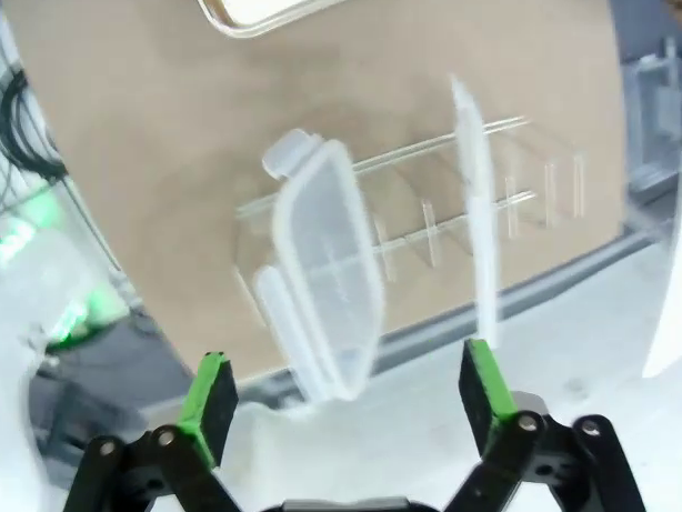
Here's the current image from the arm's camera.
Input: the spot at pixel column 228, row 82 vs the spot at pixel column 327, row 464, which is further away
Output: spot at pixel column 327, row 464
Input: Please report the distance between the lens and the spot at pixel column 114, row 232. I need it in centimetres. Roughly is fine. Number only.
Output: 36
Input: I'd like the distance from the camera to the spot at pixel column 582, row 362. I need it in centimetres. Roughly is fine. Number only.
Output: 142
